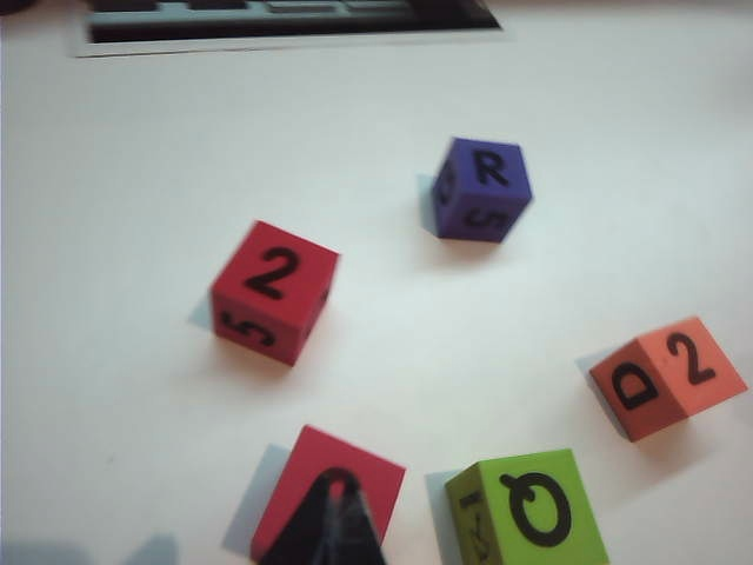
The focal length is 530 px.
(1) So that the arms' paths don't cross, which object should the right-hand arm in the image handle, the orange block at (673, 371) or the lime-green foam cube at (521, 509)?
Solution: The orange block
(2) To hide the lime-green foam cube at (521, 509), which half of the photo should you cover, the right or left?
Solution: Right
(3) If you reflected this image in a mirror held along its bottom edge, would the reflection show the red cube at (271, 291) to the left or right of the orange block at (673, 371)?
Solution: Left
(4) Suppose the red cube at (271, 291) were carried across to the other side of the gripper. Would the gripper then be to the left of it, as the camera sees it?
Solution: Yes
